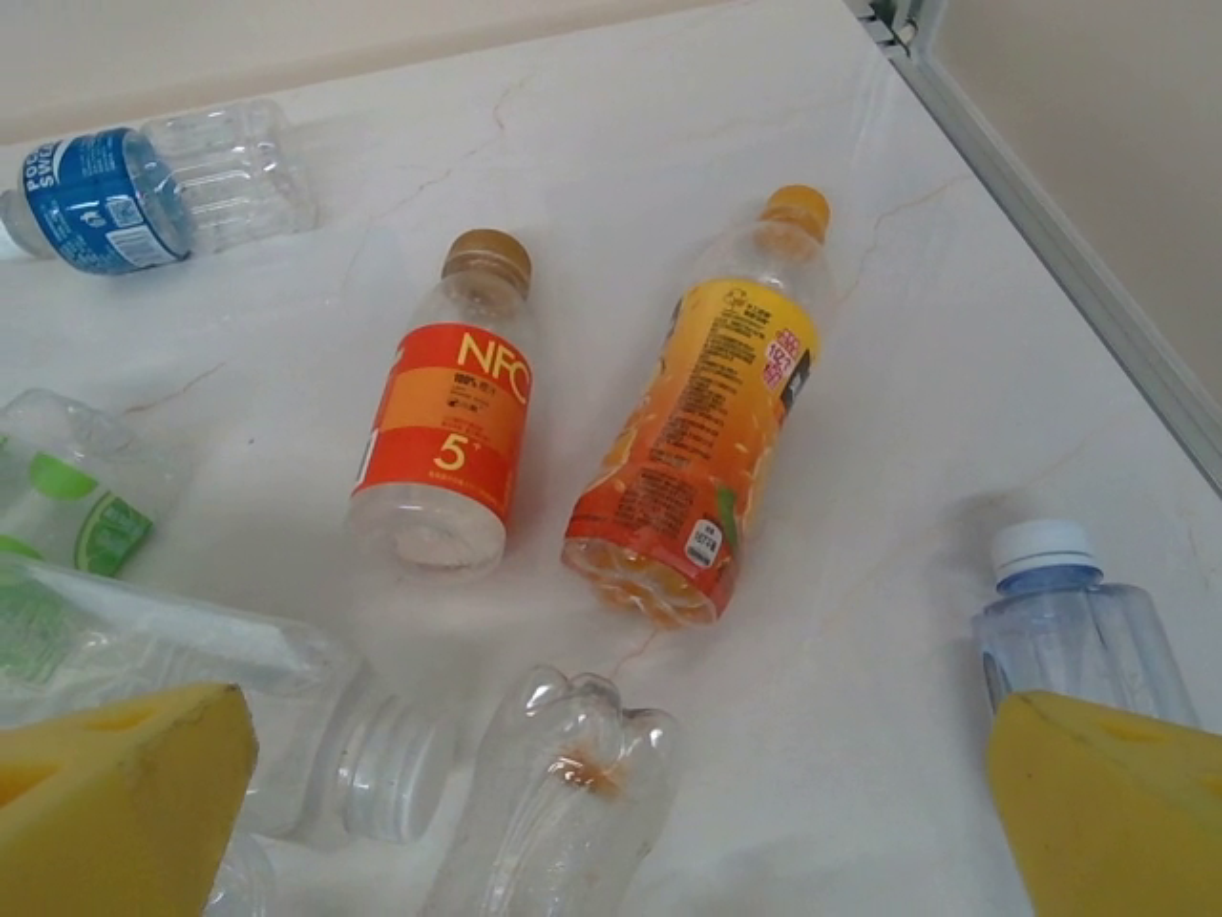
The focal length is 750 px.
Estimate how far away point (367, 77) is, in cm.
47.3
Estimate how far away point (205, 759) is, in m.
0.085
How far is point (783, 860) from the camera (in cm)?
25.0
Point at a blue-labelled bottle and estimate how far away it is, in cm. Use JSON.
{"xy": [121, 199], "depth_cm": 35.1}
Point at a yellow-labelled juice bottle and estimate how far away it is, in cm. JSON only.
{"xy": [659, 524], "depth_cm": 24.5}
